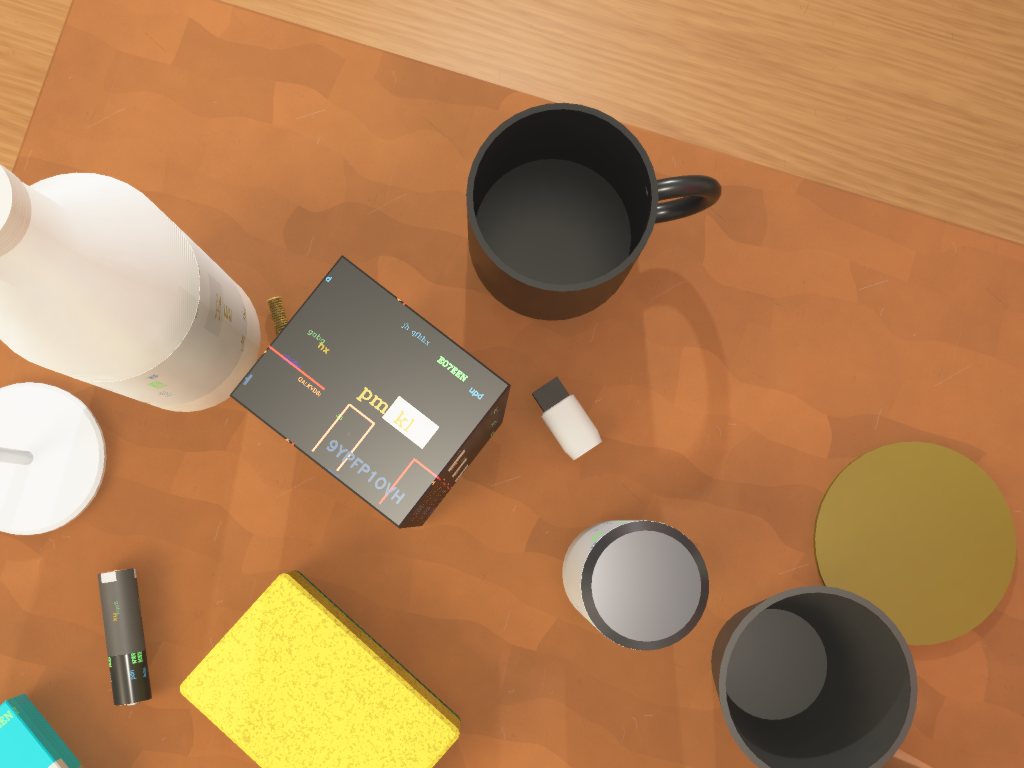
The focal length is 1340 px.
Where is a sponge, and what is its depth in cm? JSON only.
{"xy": [316, 689], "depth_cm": 63.2}
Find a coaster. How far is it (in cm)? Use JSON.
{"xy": [917, 539], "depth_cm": 68.3}
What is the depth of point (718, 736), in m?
0.675
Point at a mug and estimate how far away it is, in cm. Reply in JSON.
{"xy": [567, 209], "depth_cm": 69.6}
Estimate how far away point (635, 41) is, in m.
1.508
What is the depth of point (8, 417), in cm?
67.4
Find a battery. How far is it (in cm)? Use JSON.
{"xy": [124, 637], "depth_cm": 65.5}
